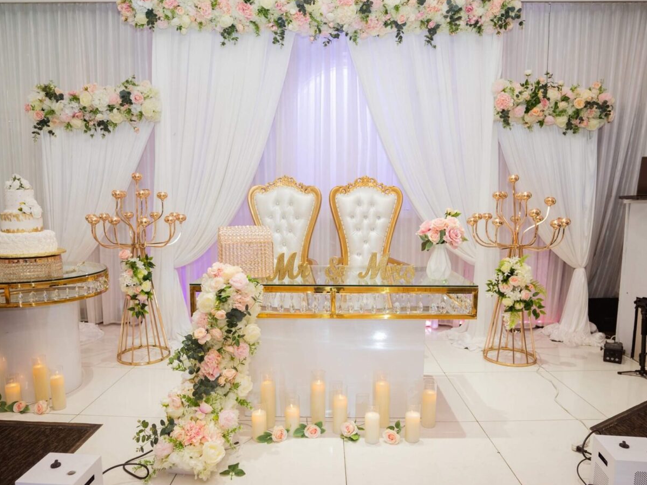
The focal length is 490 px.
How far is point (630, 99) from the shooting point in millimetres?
5081

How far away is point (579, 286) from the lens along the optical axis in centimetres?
476

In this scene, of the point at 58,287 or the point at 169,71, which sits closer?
the point at 58,287

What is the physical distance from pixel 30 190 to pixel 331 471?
2.66 meters

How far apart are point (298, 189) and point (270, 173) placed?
592 millimetres

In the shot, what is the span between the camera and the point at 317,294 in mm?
2784

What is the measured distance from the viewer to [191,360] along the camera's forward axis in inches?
100

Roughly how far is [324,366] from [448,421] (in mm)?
845

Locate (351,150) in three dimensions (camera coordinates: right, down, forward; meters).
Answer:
(0.28, -0.92, 4.96)

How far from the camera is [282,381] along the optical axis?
9.77ft

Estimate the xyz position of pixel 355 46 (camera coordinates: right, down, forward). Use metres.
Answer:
(0.29, -1.84, 4.67)

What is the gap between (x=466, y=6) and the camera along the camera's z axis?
14.6 feet

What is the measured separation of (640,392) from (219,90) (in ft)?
13.8

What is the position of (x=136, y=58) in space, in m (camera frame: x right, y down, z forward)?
(-1.89, -1.85, 4.89)

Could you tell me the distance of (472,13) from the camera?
4.45m

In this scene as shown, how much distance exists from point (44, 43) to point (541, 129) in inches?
195

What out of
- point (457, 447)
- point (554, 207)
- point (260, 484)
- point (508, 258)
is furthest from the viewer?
point (554, 207)

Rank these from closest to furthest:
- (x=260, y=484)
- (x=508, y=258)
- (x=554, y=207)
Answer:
(x=260, y=484)
(x=508, y=258)
(x=554, y=207)

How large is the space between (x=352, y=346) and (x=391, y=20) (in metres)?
3.07

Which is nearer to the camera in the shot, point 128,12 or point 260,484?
point 260,484

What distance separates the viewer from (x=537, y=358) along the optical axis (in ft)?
14.0

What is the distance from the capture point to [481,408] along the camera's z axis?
3230 millimetres

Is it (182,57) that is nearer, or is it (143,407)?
(143,407)
